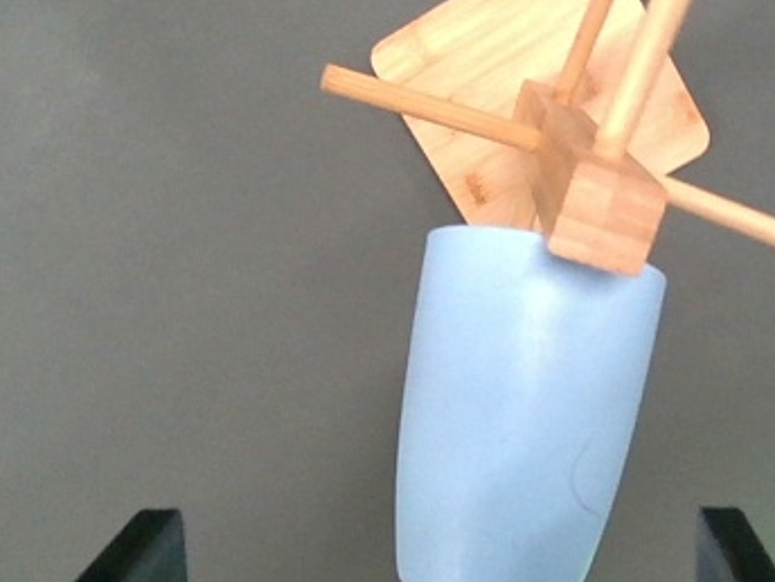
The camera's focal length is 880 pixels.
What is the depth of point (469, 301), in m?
0.244
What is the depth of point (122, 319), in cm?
58.1
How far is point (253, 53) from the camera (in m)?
0.541
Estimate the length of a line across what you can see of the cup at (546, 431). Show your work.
Real span ≈ 6.7 cm
Edge pixels: (404, 403), (627, 448)
Span in pixels = √((627 - 404)² + (448 - 403)²) = 227 px
